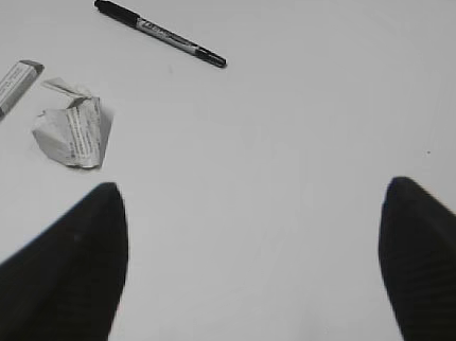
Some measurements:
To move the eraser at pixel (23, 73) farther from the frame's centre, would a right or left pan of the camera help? right
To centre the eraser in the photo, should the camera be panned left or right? left
